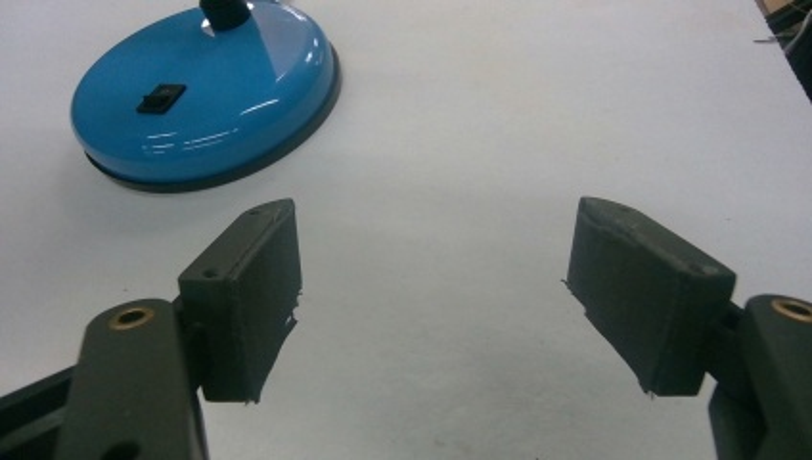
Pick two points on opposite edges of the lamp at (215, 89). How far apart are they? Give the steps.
Actual size ≈ 12.9 cm
Endpoints: (87, 154), (324, 36)
Size in the image = sqrt((324 - 87)^2 + (154 - 36)^2) = 265 px
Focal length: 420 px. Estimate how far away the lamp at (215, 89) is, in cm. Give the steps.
Depth = focal length * actual size / size in the image = 420 * 12.9 / 265 = 20.4 cm
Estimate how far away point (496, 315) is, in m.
0.14
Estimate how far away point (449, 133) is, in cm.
20.1
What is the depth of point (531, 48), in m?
0.24
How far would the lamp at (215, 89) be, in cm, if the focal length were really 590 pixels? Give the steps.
Depth = focal length * actual size / size in the image = 590 * 12.9 / 265 = 28.7 cm
